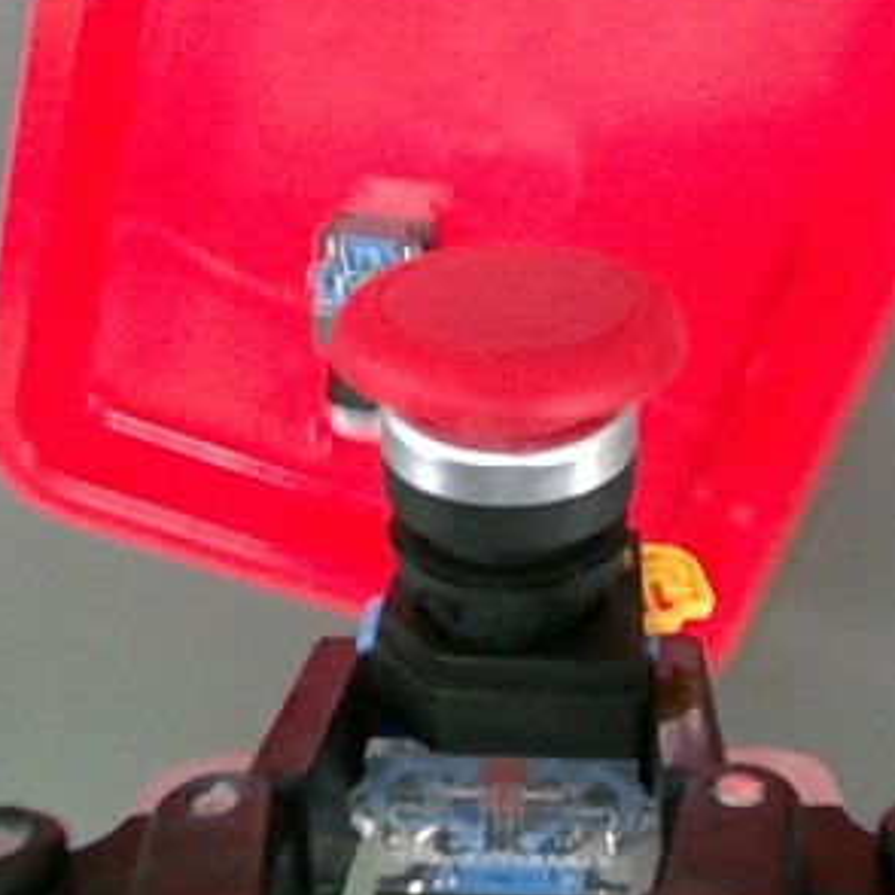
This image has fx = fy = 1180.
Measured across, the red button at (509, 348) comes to 0.040 meters.
